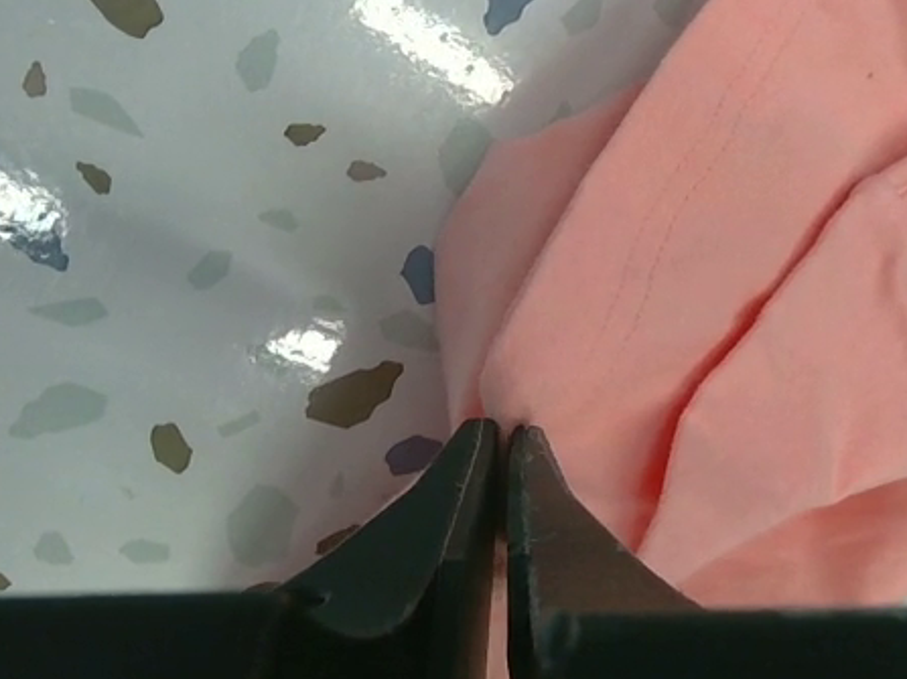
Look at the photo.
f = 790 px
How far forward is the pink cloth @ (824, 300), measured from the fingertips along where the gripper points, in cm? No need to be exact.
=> 8 cm
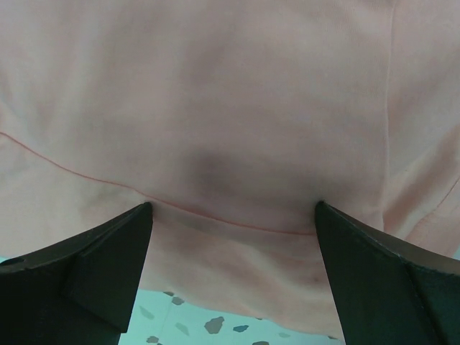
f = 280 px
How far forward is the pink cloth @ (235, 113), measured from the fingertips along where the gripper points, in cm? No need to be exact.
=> 3 cm
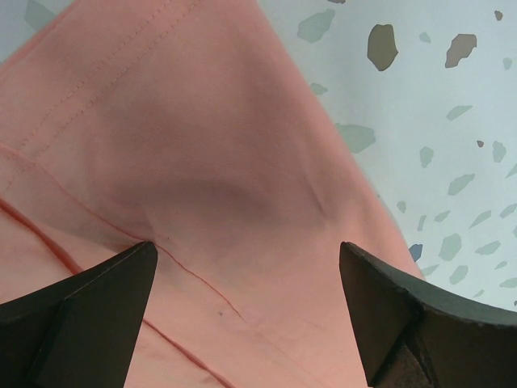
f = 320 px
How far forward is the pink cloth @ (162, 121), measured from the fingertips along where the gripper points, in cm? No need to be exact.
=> 3 cm
